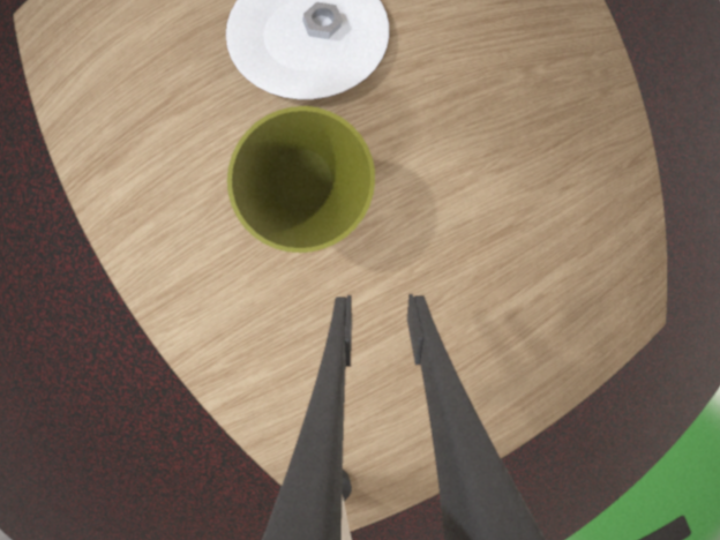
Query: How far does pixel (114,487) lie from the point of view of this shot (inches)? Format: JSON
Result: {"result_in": 47.3}
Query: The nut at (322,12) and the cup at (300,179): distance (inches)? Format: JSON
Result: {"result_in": 6.6}
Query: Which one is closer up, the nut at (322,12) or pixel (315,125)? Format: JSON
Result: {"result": "pixel (315,125)"}
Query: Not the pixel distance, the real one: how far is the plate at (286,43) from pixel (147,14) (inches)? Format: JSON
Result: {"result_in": 6.3}
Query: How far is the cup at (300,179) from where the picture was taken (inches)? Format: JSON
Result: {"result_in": 11.6}
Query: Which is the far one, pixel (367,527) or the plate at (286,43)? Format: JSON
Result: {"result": "pixel (367,527)"}
